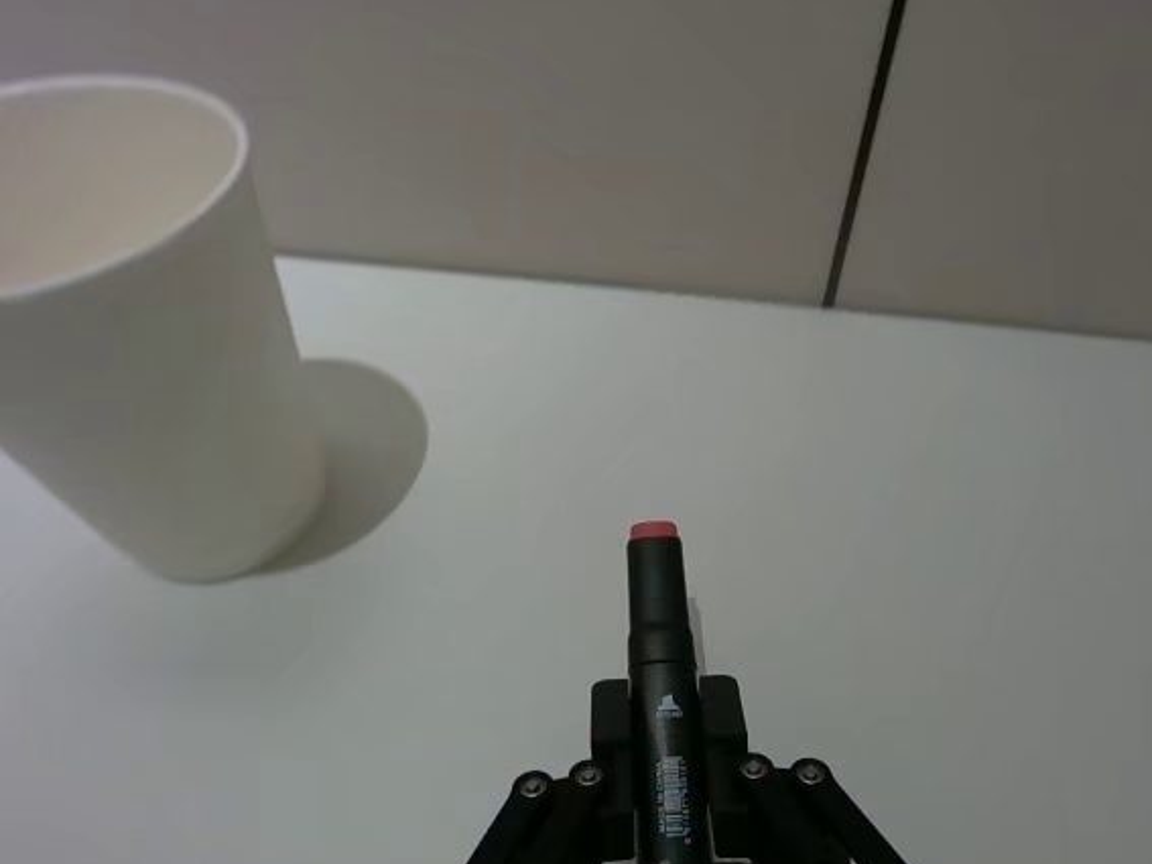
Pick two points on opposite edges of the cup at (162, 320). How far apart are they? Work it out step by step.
Actual size ≈ 13.4 cm
Opposite edges: (162, 82), (162, 574)
Apparent size = 574 - 82 = 492 px
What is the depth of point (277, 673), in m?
0.227
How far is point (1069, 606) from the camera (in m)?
0.244
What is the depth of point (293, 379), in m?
0.211
